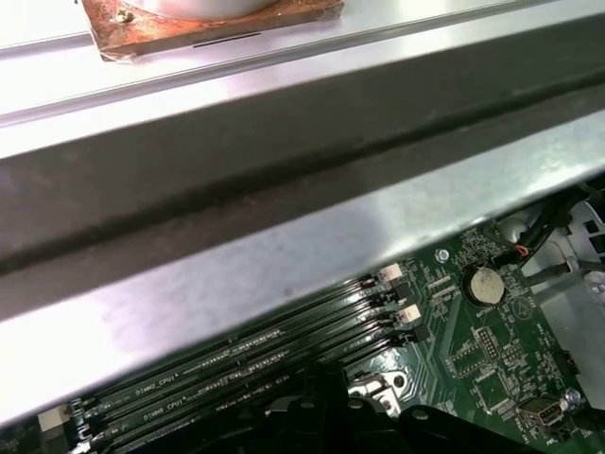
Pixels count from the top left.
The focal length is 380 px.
Can you tell how far the case walls at x=285, y=246 is from the camera? Answer in millimeters. Answer: 32 millimeters
Is the surface at x=234, y=429 farther from the camera than the surface at x=58, y=117? Yes or no? Answer: No
Compute the depth of the surface at x=291, y=329 in camera coordinates. Answer in millimeters. Answer: 177 millimeters
